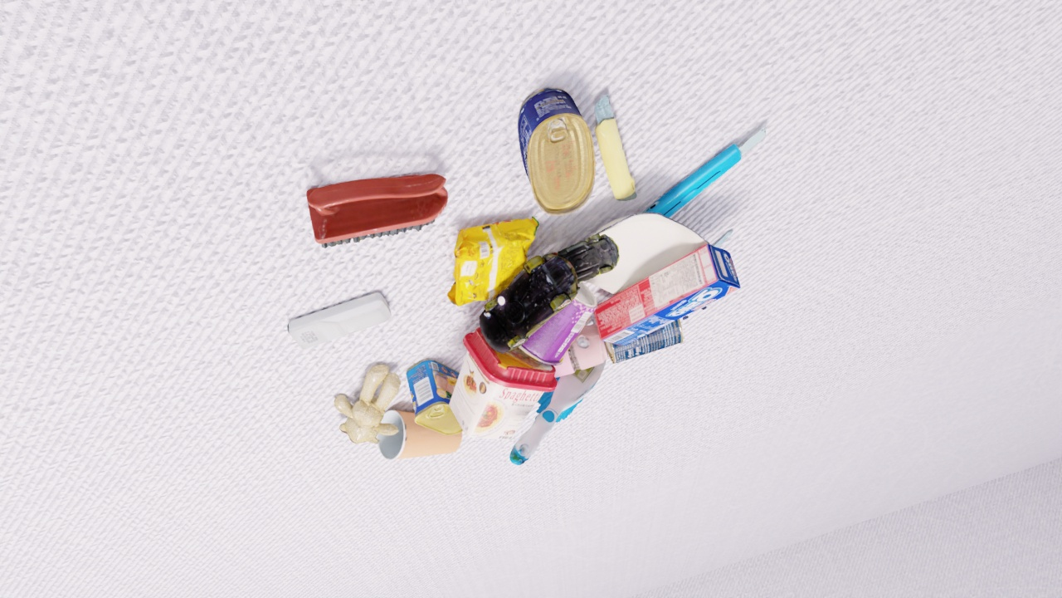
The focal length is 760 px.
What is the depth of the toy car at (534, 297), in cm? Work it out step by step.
Endpoints: (483, 338), (570, 263)
True size ≈ 14.3 cm
Size in pixels = √((570 - 483)² + (338 - 263)²) = 115 px
Distance from the camera = focal length × true size / size in pixels = 760 × 14.3 / 115 = 94.5 cm
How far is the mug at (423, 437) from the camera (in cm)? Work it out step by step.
Endpoints: (379, 435), (459, 444)
True size ≈ 13.1 cm
Size in pixels = √((459 - 379)² + (444 - 435)²) = 81 px
Distance from the camera = focal length × true size / size in pixels = 760 × 13.1 / 81 = 122.9 cm
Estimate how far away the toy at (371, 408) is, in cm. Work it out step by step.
Endpoints: (376, 363), (376, 443)
True size ≈ 11.8 cm
Size in pixels = 443 - 363 = 80 px
Distance from the camera = focal length × true size / size in pixels = 760 × 11.8 / 80 = 112.1 cm
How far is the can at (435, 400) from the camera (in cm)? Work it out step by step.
Endpoints: (433, 360), (433, 430)
True size ≈ 10.4 cm
Size in pixels = 430 - 360 = 70 px
Distance from the camera = focal length × true size / size in pixels = 760 × 10.4 / 70 = 112.9 cm
